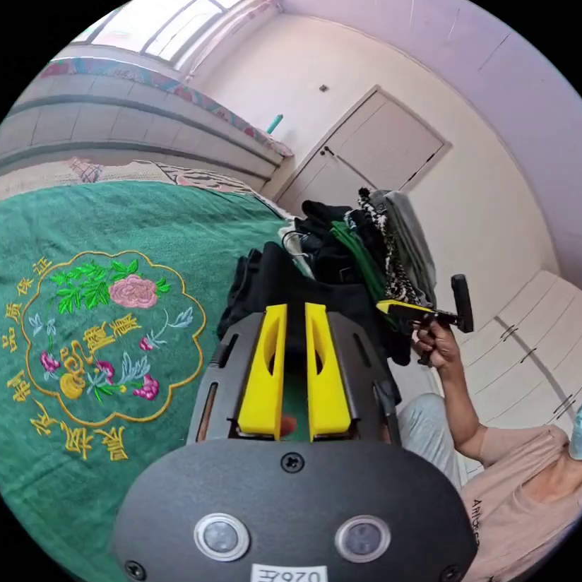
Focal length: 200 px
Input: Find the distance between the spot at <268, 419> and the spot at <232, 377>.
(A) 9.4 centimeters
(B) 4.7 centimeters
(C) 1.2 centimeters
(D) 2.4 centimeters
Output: (D) 2.4 centimeters
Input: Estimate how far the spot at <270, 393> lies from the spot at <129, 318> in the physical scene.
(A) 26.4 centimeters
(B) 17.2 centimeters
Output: (A) 26.4 centimeters
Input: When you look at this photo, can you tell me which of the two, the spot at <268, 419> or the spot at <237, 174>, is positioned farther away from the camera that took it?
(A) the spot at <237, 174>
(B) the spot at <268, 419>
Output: (A) the spot at <237, 174>
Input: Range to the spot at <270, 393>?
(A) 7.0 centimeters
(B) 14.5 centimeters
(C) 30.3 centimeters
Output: (A) 7.0 centimeters
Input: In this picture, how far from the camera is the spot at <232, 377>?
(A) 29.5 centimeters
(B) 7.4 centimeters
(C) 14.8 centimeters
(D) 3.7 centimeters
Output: (B) 7.4 centimeters
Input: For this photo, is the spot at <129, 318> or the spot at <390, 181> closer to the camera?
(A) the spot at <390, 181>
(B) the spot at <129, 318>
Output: (B) the spot at <129, 318>
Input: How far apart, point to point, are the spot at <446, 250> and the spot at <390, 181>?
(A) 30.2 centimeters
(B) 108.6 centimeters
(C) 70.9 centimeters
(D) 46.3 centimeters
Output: (B) 108.6 centimeters
